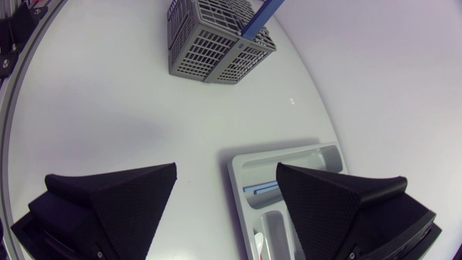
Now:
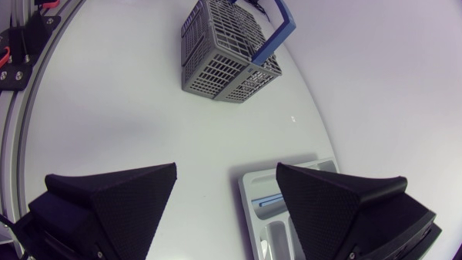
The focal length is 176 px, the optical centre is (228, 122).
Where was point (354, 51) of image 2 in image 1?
[355, 33]
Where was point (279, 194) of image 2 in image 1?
[274, 182]
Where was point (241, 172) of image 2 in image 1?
[231, 155]
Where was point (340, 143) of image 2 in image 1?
[343, 128]
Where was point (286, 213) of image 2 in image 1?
[284, 205]
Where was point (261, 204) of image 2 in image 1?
[255, 191]
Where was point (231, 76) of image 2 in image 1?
[220, 54]
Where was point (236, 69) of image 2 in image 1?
[225, 46]
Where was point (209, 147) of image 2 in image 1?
[197, 131]
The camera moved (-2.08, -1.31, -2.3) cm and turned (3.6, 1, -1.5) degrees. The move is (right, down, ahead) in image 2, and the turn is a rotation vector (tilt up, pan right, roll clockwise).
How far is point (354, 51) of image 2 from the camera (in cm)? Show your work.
Match in image 1: (355, 33)
Lens distortion: too large to triangulate
Depth ≈ 55.6 cm
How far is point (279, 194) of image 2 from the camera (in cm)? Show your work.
Match in image 1: (274, 182)
Lens distortion: too large to triangulate
Depth ≈ 32.8 cm
